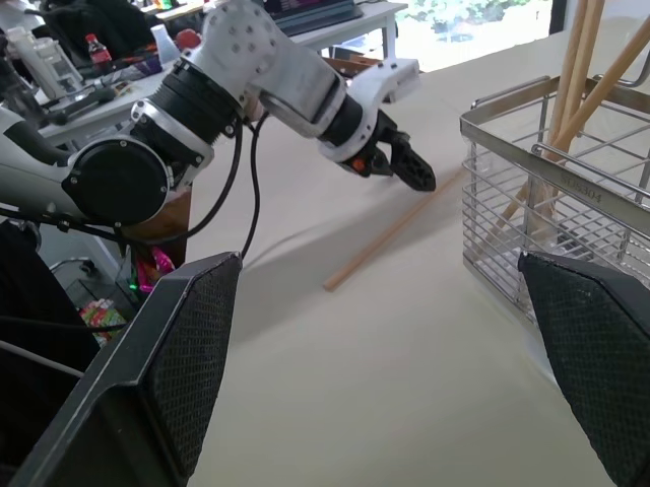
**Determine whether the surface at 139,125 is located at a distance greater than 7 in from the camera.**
Yes.

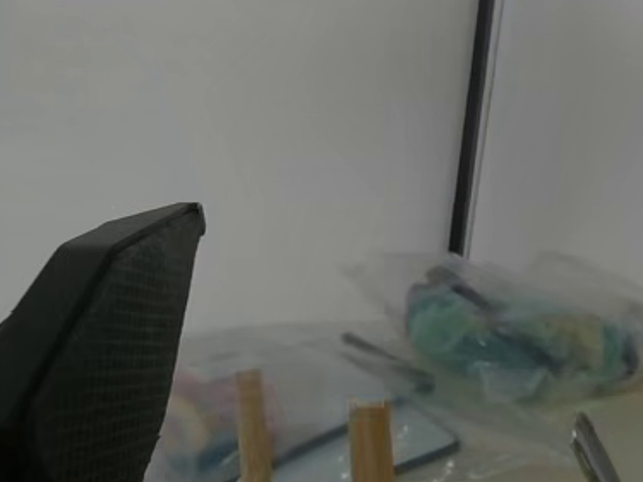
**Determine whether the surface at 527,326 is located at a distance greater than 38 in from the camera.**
No.

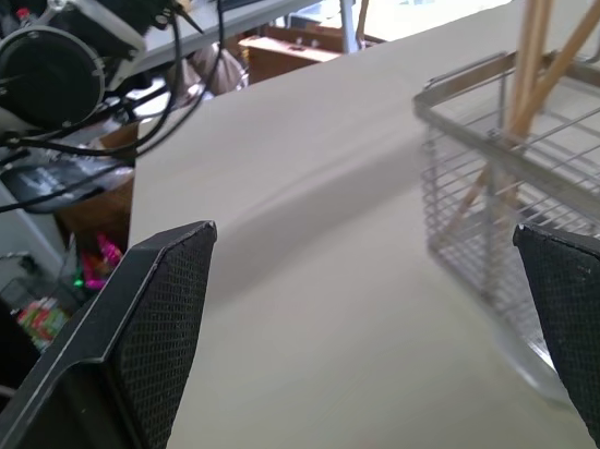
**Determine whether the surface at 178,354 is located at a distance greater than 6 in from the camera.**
No.

